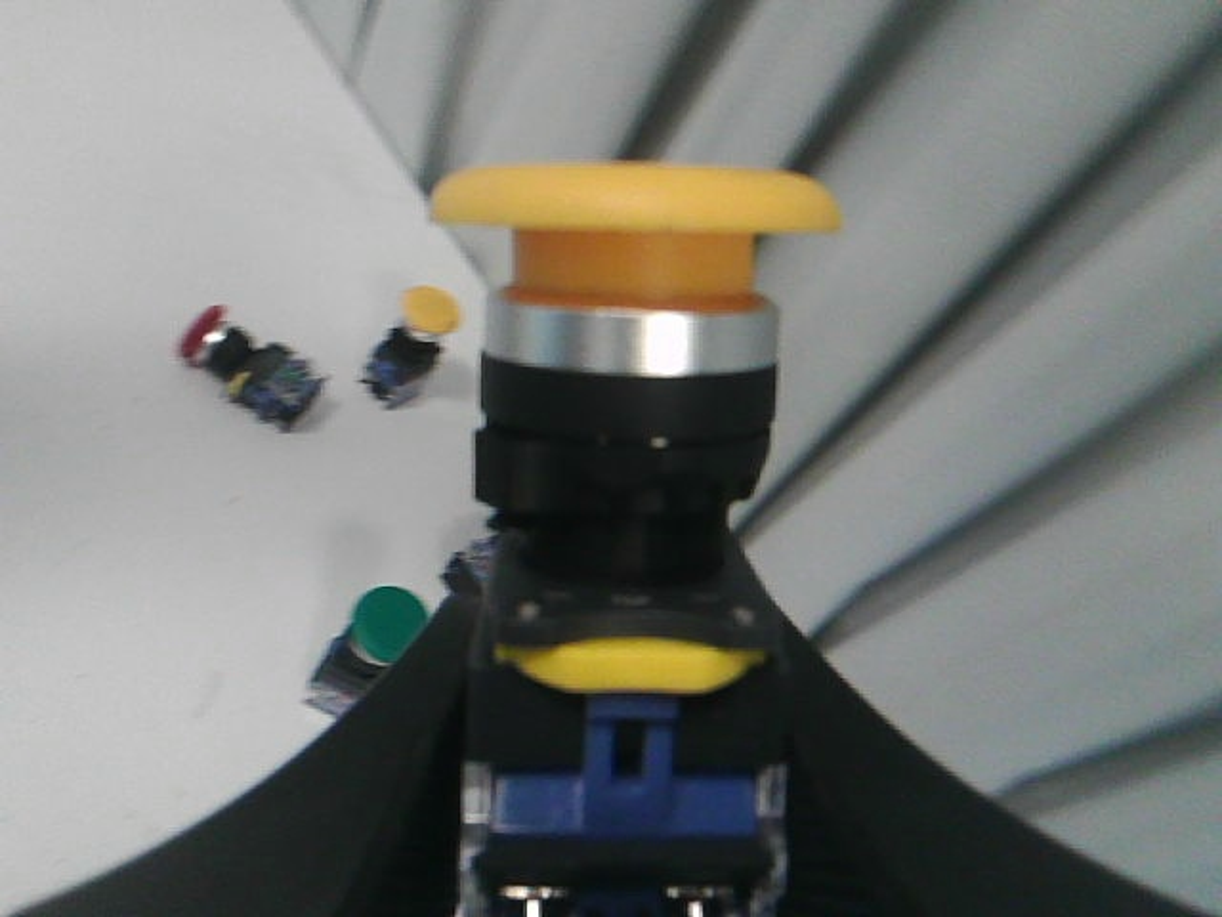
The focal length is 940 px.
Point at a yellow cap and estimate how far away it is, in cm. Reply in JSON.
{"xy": [430, 310], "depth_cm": 56.9}
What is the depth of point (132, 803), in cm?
40.8
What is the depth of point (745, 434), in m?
0.092
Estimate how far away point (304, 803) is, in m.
0.072
